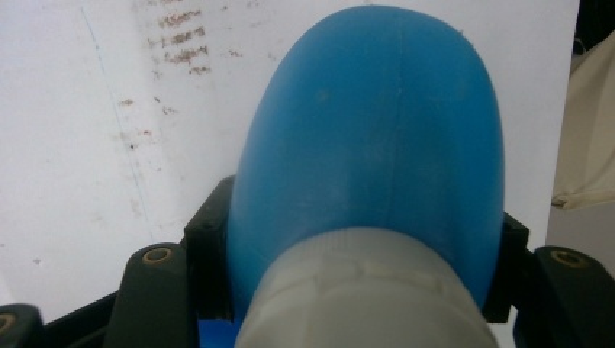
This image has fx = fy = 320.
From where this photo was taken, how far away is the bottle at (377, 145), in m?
0.070 m.
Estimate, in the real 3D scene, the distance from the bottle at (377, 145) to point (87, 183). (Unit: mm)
260 mm.
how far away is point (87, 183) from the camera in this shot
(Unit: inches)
9.7 in.
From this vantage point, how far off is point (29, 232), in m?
0.260 m.
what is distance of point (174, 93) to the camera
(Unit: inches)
9.0 in.
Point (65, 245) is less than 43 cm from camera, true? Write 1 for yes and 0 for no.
1
